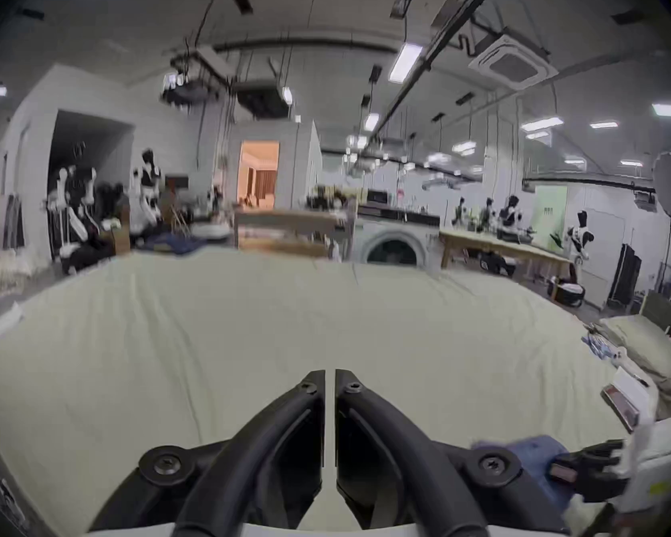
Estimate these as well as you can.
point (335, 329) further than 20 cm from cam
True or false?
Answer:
true
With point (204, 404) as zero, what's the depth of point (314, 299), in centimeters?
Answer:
Along the optical axis, point (314, 299) is offset behind point (204, 404) by 36.6 cm.
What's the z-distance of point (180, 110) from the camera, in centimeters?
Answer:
The distance from the camera to point (180, 110) comes out to 392.8 cm.
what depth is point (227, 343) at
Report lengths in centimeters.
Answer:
Measured from the camera, point (227, 343) is 36.1 cm away.
